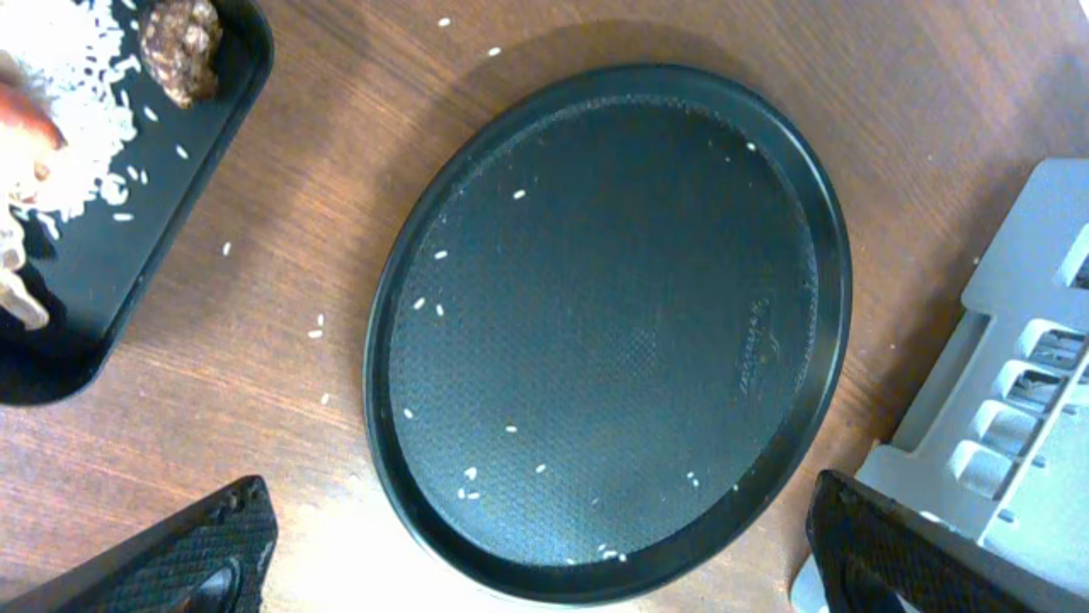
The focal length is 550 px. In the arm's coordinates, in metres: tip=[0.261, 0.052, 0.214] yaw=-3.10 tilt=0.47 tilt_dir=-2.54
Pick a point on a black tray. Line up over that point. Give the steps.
Black tray: pixel (89, 271)
Where the gripper would land: (384, 291)
Error right in the image ≈ -0.126 m
Error up in the image ≈ 0.015 m
Image right, in the arm's axes = (cos(yaw), sin(yaw)) = (cos(-3.10), sin(-3.10)) = (-0.999, -0.042)
Image up, in the arm's axes = (-sin(yaw), cos(yaw)) = (0.042, -0.999)
Move = error right × image right + error up × image up = -0.126 × (-0.999, -0.042) + 0.015 × (0.042, -0.999) = (0.127, -0.010) m
Target = tip + move = (0.261, 0.052) + (0.127, -0.010) = (0.388, 0.042) m
Distance to move = √(0.127² + (-0.010)²) = 0.127 m
Lined up already (within 0.02 m)? 0.127 ≥ 0.02, so no
